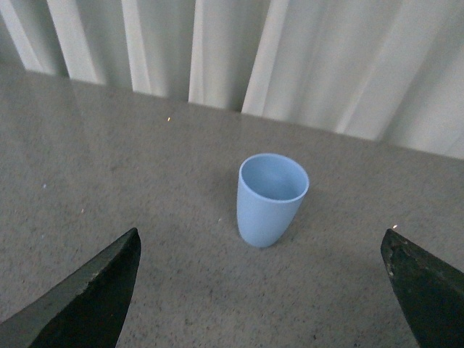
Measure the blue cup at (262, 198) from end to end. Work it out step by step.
True size ≈ 11.7 cm
Edge pixels: (242, 238), (285, 157)
Apparent size = √((285 - 242)² + (238 - 157)²) = 92 px
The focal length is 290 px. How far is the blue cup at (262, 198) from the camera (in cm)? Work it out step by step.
Distance = focal length · true size / apparent size = 290 · 11.7 / 92 = 36.9 cm
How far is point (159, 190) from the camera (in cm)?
43.9
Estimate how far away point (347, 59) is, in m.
0.54
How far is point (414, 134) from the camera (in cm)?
59.7
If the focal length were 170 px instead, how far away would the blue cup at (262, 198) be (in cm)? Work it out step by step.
Distance = focal length · true size / apparent size = 170 · 11.7 / 92 = 21.6 cm
